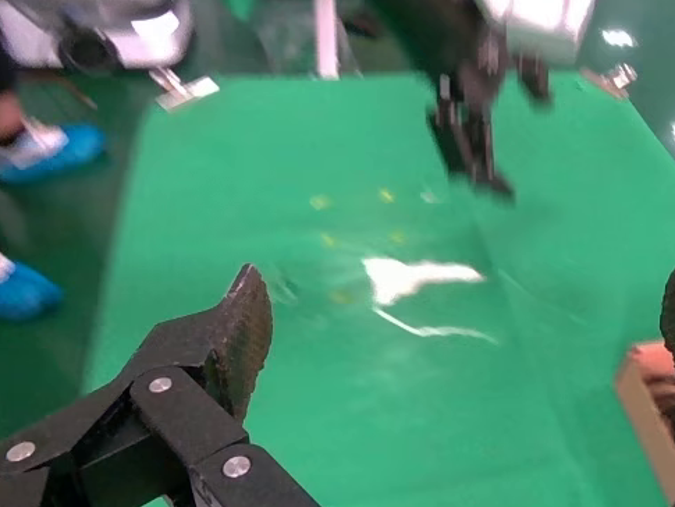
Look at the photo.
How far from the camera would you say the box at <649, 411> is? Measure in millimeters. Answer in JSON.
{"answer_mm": 397}
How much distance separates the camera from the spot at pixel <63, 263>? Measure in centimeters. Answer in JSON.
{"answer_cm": 158.1}
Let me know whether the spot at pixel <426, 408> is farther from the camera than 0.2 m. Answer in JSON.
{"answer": true}
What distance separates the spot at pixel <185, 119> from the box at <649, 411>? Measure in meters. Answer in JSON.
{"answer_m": 0.559}
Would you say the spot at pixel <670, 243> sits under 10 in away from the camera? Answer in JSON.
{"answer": false}
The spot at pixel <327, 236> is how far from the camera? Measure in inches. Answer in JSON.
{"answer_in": 22.5}
